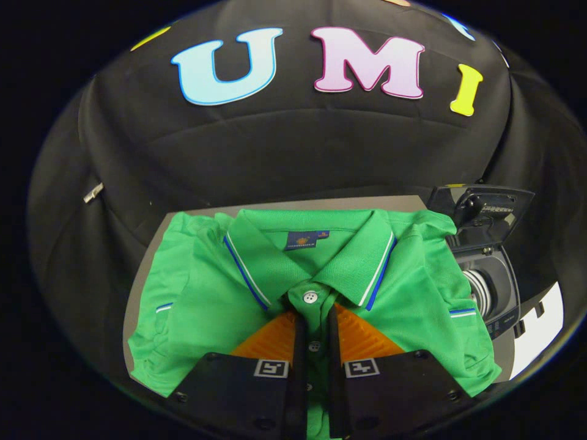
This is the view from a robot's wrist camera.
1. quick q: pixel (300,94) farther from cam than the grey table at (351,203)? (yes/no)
Yes
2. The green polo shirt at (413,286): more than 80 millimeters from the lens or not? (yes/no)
Yes
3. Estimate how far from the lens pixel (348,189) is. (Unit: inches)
Maybe 29.5 inches.
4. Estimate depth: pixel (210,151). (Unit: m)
Its depth is about 0.582 meters.
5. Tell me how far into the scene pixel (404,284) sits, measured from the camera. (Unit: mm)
The camera is 129 millimeters from pixel (404,284).
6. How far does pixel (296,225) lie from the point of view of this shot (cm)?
It's roughly 19.2 centimeters from the lens.
